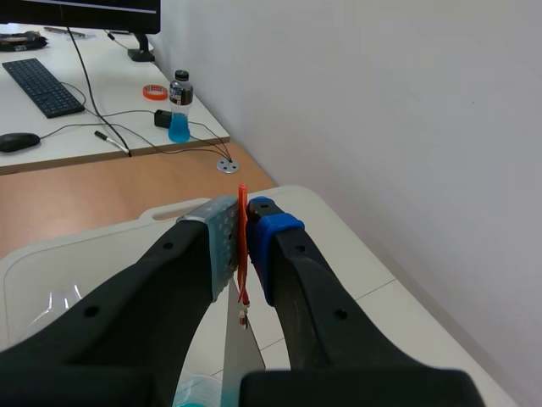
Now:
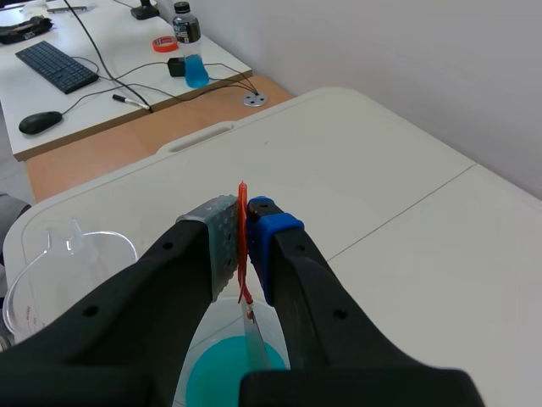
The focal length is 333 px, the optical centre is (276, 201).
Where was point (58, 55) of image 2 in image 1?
[47, 77]
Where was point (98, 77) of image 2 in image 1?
[84, 109]
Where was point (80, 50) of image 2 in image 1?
[71, 77]
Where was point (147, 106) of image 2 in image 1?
[127, 150]
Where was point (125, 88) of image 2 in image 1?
[108, 127]
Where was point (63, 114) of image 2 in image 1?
[41, 139]
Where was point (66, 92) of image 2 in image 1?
[48, 117]
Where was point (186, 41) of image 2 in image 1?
[178, 103]
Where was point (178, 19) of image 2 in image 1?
[175, 84]
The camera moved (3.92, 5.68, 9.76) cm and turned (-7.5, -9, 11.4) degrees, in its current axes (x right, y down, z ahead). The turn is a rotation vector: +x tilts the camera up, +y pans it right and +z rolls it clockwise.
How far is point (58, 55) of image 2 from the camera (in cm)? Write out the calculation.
Match in image 1: (47, 77)
Lens distortion: small
Corrected for the turn = (47, 77) rotated by (7.5, 9, -11.4) degrees = (86, 81)
Disparity in x = 86 − 58 = 28 px
Pixels from centre = 86 − 276 = -190 px
Depth = (focal length × move right − pixels from centre × move ahead) ÷ disparity = (333 × 3.92 − (-190) × 9.76) ÷ 28 = (1305.36 − (-1854.4)) ÷ 28 = 3159.76 ÷ 28 = 112.8 cm
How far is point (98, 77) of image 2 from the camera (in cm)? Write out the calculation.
Match in image 1: (84, 109)
Lens distortion: small
Corrected for the turn = (84, 109) rotated by (7.5, 9, -11.4) degrees = (125, 104)
Disparity in x = 125 − 98 = 27 px
Pixels from centre = 125 − 276 = -151 px
Depth = (focal length × move right − pixels from centre × move ahead) ÷ disparity = (333 × 3.92 − (-151) × 9.76) ÷ 27 = (1305.36 − (-1473.76)) ÷ 27 = 2779.12 ÷ 27 = 102.9 cm
